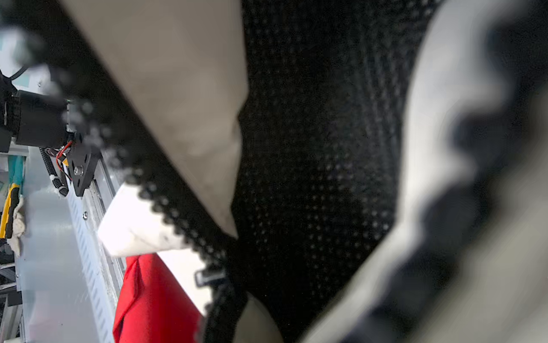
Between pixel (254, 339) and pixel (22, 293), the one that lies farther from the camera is pixel (22, 293).
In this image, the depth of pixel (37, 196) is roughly 49.3 centimetres.
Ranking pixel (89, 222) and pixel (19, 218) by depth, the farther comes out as pixel (19, 218).
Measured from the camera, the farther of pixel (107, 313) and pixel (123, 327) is pixel (107, 313).
